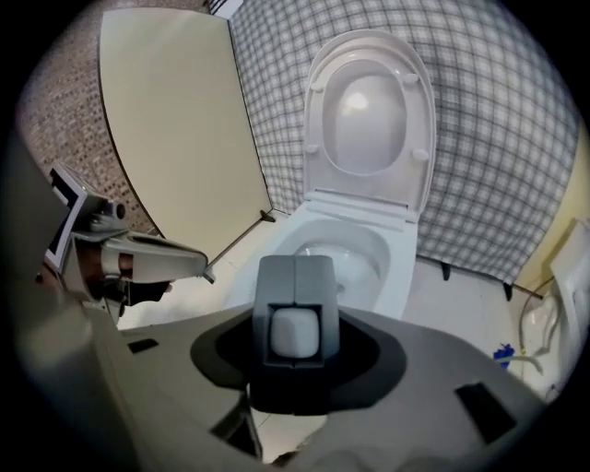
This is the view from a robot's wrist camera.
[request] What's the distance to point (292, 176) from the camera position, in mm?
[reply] 883 mm or so.
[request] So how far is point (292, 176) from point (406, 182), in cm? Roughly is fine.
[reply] Close to 71 cm.
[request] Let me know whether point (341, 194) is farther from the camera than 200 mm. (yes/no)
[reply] yes
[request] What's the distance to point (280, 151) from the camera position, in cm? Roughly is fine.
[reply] The depth is 83 cm.
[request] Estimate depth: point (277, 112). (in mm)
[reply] Around 658 mm.
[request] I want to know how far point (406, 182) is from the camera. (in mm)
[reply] Approximately 295 mm.
